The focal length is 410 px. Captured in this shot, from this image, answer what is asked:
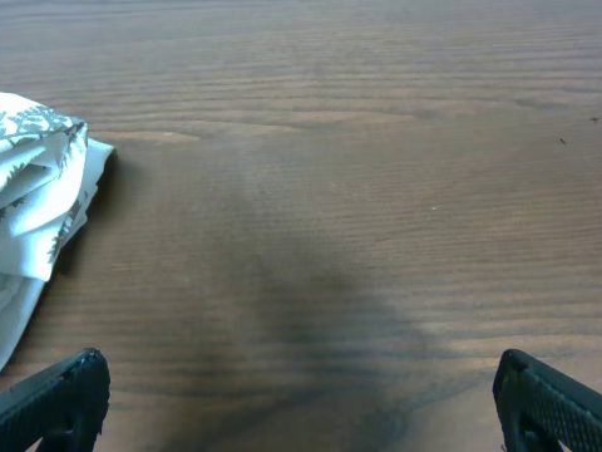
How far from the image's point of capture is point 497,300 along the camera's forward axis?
0.22m

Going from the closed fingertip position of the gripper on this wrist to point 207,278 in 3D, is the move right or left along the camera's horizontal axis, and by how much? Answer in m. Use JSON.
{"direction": "left", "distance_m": 0.050}

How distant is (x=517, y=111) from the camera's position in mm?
308

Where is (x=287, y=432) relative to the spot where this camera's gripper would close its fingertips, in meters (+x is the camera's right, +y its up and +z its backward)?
(-0.004, -0.059, -0.088)

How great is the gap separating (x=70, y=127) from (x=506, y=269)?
0.24 meters

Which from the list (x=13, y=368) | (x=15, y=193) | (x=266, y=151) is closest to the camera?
(x=15, y=193)

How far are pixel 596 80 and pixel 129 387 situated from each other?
1.304 ft

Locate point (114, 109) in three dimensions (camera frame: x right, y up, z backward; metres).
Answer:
(-0.146, 0.091, -0.317)

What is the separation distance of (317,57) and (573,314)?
10.67 inches

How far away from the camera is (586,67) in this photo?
339 mm

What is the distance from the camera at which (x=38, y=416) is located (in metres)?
0.07

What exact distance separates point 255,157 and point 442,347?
16.9 centimetres

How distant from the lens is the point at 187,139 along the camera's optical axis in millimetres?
295

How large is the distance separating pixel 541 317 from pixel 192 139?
0.25 meters

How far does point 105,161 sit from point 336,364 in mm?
194

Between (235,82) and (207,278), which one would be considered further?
(235,82)

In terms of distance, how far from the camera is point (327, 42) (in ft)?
1.20

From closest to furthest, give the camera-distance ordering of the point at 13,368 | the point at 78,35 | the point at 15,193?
the point at 15,193 < the point at 13,368 < the point at 78,35

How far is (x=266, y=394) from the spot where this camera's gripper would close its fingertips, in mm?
109

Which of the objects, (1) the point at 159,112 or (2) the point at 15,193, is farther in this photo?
(1) the point at 159,112

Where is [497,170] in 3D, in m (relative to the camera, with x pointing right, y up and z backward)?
(0.131, 0.037, -0.273)

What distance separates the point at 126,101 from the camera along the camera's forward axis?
32.4 centimetres

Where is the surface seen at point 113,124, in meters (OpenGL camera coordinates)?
(-0.143, 0.077, -0.307)

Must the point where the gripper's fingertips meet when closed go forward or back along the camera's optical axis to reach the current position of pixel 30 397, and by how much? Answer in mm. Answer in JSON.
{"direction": "back", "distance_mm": 26}

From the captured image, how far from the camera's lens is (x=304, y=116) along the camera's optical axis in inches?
12.13

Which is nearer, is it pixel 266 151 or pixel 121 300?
pixel 121 300

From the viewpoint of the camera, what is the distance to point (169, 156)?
0.29 meters
